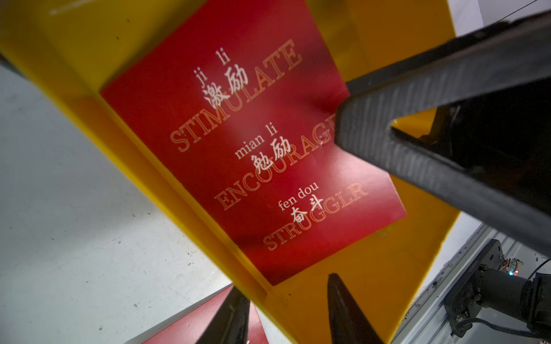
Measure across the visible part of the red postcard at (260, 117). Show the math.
True size ~ 14.0 cm
Endpoints: (182, 24), (361, 238)
Apparent size = sqrt((361 - 182)**2 + (238 - 24)**2) = 279 px
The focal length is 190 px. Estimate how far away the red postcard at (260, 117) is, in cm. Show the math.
Depth = focal length * true size / apparent size = 190 * 14.0 / 279 = 9.5 cm
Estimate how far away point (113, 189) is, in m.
0.151
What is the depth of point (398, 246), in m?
0.127
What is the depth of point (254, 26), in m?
0.084
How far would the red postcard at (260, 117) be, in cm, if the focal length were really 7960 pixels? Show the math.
Depth = focal length * true size / apparent size = 7960 * 14.0 / 279 = 399.4 cm
